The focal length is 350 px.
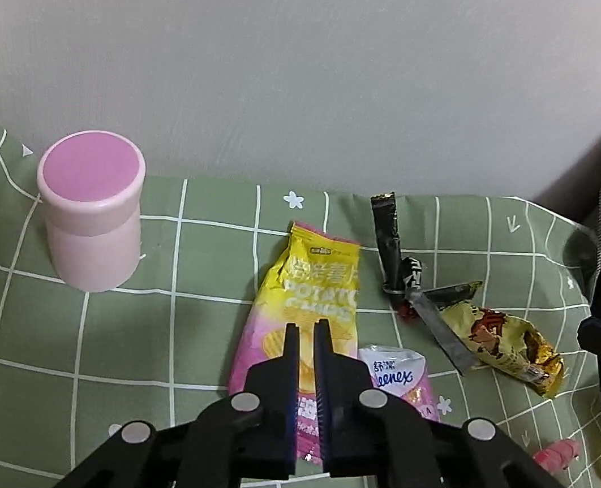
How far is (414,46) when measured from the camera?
0.168 metres

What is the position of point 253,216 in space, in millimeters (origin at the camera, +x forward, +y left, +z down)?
(219, 30, -18)

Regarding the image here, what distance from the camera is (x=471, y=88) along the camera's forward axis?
19.4 cm

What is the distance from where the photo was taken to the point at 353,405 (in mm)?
82

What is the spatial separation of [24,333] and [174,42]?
0.165 m

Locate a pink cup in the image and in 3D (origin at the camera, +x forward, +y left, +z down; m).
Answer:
(92, 216), at (0.117, 0.081, -0.011)

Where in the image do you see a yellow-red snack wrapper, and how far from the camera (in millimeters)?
(503, 335), 237 millimeters

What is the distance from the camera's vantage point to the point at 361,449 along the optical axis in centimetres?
7.1

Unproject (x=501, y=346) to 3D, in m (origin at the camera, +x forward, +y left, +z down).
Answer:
(0.228, -0.157, 0.079)

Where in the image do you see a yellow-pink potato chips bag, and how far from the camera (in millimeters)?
(311, 285), 201 millimeters

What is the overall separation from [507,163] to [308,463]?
0.913 ft

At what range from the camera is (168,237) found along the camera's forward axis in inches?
7.60

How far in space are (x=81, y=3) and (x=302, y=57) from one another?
12.2 centimetres

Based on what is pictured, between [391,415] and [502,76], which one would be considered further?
[502,76]

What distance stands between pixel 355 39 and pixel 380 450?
0.185 meters

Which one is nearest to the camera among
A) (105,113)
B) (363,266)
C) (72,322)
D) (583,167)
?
(72,322)

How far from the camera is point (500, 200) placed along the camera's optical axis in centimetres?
25.9

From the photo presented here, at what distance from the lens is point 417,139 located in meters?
0.227

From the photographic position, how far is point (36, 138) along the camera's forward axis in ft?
0.529

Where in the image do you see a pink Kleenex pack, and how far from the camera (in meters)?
[395,370], 0.190 meters

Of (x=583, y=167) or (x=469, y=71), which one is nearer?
(x=469, y=71)
